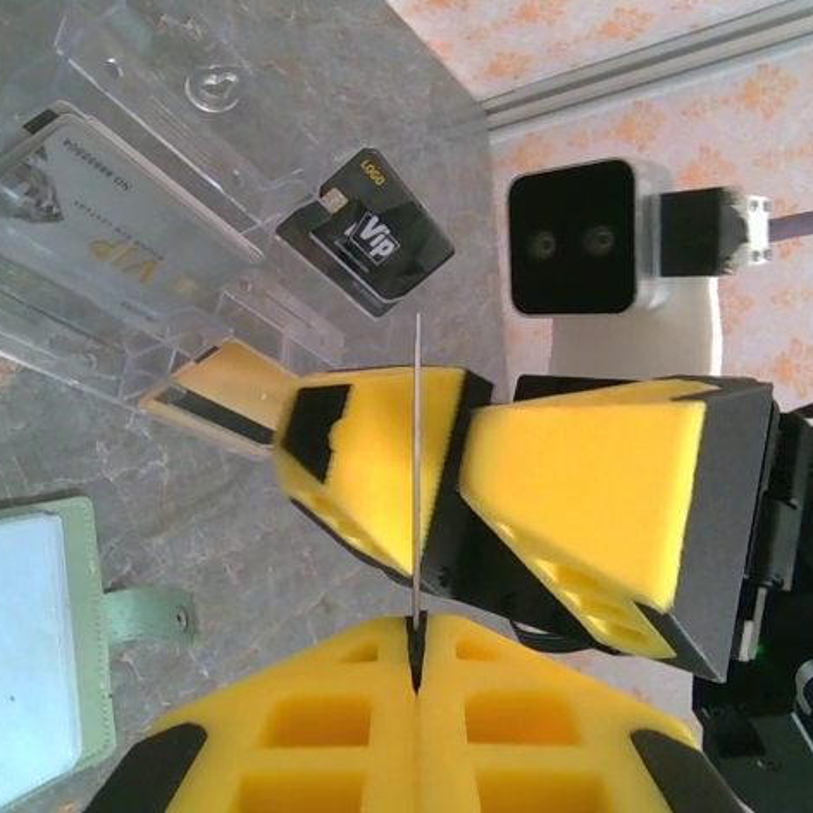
What's the actual width across the small black card at <367, 235>? Measure in centimetres.
roughly 5.5 centimeters
What's the span of the white VIP card at <76, 209> along its longest direction? Measure in centimetres.
roughly 8.9 centimeters
Which object lies further away from the lens, the white VIP card at <76, 209> or the small black card at <367, 235>?
the small black card
